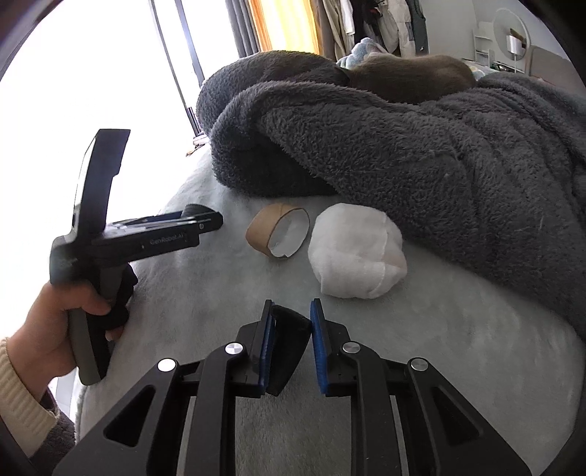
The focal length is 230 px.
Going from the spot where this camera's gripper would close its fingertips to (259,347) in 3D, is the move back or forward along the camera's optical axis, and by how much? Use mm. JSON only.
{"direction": "back", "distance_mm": 52}

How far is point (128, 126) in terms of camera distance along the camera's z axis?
1064 mm

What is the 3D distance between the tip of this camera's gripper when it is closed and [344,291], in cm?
3.5

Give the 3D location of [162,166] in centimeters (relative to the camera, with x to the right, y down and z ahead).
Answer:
(-102.6, -63.2, 148.3)

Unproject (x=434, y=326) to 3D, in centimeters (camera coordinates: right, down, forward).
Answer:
(9.5, 5.3, 12.2)

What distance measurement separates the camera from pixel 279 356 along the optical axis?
0.335 ft

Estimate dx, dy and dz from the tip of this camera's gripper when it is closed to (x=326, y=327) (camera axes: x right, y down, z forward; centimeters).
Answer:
(1.3, -0.2, -3.8)

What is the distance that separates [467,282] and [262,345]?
0.16 metres

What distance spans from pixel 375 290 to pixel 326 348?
68mm

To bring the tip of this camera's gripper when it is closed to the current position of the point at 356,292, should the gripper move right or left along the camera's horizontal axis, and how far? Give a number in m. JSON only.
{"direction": "right", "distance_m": 0.040}

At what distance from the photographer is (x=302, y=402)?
104 mm

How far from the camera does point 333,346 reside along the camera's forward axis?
8.0 cm

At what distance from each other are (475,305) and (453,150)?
0.394 ft

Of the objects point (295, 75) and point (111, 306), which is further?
point (295, 75)

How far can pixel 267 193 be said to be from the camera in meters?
0.25

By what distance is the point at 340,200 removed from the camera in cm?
23.8

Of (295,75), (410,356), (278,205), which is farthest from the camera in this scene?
(295,75)

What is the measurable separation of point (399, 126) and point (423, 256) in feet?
0.35

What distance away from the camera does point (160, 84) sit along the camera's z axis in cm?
134.5

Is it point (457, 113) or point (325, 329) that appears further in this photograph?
point (457, 113)

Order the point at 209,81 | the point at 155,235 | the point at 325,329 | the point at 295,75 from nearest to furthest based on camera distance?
the point at 325,329
the point at 155,235
the point at 295,75
the point at 209,81

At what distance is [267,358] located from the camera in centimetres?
7.8

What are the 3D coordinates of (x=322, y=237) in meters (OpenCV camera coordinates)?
(0.020, -0.007, 0.151)

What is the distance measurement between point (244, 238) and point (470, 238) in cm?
19.4

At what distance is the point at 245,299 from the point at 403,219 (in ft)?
0.43

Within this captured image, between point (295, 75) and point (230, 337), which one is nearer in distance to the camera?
point (230, 337)

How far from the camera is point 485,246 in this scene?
0.401 feet
